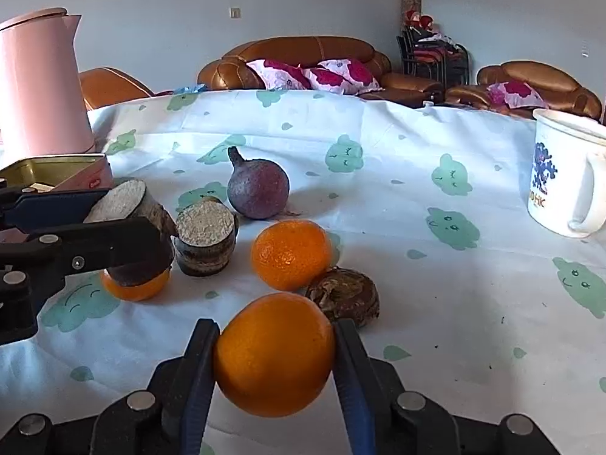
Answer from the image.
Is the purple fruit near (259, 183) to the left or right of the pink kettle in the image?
right
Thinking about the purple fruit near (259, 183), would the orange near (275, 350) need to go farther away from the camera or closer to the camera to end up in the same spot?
farther
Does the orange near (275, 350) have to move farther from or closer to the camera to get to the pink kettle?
farther
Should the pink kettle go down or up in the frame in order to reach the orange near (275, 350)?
down
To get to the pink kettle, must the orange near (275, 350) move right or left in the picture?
left
